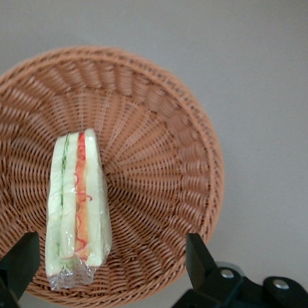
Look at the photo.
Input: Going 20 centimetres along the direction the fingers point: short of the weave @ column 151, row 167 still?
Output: no
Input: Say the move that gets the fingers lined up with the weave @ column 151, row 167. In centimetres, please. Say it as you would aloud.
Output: right by three centimetres, then up by two centimetres
